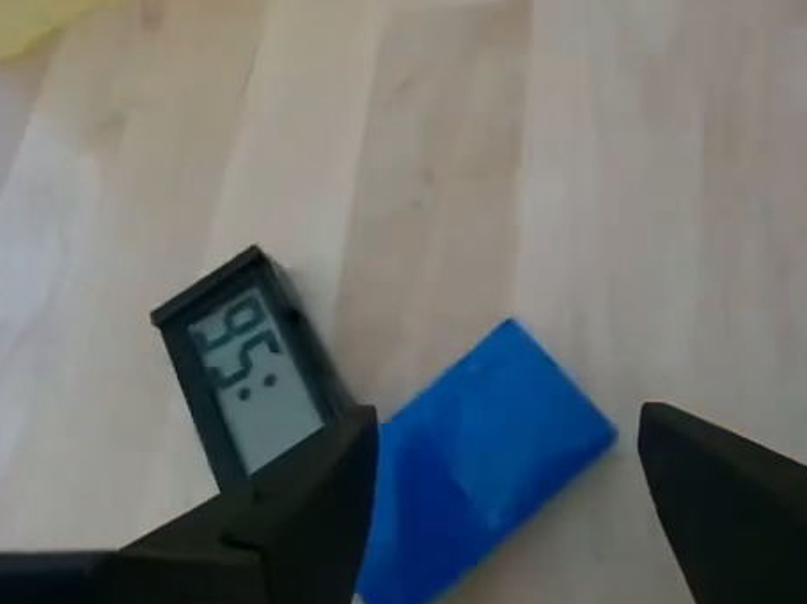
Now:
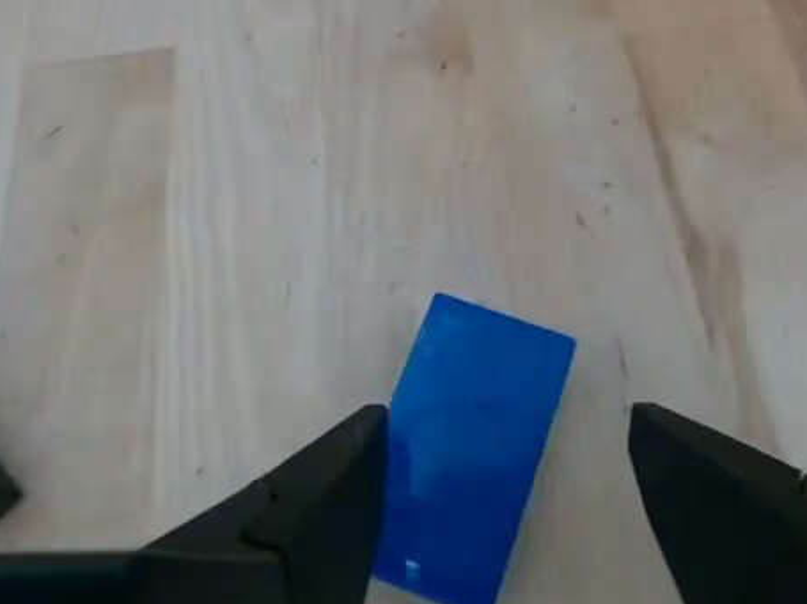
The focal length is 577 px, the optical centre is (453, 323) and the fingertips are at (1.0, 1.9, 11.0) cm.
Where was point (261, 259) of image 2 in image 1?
[622, 227]
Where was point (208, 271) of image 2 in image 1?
[564, 235]
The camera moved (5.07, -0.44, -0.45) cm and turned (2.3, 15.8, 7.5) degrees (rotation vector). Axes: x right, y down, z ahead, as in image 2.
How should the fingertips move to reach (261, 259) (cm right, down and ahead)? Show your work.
Match in image 1: (622, 227)
Lens distortion: small
Without the rotation = (622, 227) rotated by (-2.3, -15.8, -7.5) degrees = (446, 244)
Shift in x = 446 − 261 = 185 px
Pixels from centre = 446 − 453 = -7 px
Depth = (focal length × move right − pixels from centre × move ahead) ÷ shift = (577 × 5.07 − (-7) × (-0.45)) ÷ 185 = (2925.39 − 3.15) ÷ 185 = 2922.24 ÷ 185 = 15.8 cm
Right of the camera = (x − centre x) × depth ÷ focal length = (261 − 453) × 15.8 ÷ 577 = -5.3 cm
Down from the camera = (y − centre y) × depth ÷ focal length = (259 − 323) × 15.8 ÷ 577 = -1.8 cm
Offset = (right, down, depth) − fingertips = (-5.3, -1.8, 15.8) − (1.0, 1.9, 11.0) = (-6.3, -3.7, 4.8) cm
Would closing now pinch that exact spot? no
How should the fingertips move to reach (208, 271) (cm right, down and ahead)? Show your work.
Match in image 1: (564, 235)
Lens distortion: small
Without the rotation = (564, 235) rotated by (-2.3, -15.8, -7.5) degrees = (393, 256)
Shift in x = 393 − 208 = 185 px
Pixels from centre = 393 − 453 = -60 px
Depth = (focal length × move right − pixels from centre × move ahead) ÷ shift = (577 × 5.07 − (-60) × (-0.45)) ÷ 185 = (2925.39 − 27) ÷ 185 = 2898.39 ÷ 185 = 15.7 cm
Right of the camera = (x − centre x) × depth ÷ focal length = (208 − 453) × 15.7 ÷ 577 = -6.7 cm
Down from the camera = (y − centre y) × depth ÷ focal length = (271 − 323) × 15.7 ÷ 577 = -1.4 cm
Offset = (right, down, depth) − fingertips = (-6.7, -1.4, 15.7) − (1.0, 1.9, 11.0) = (-7.7, -3.3, 4.7) cm
Would closing now pinch that exact spot? no
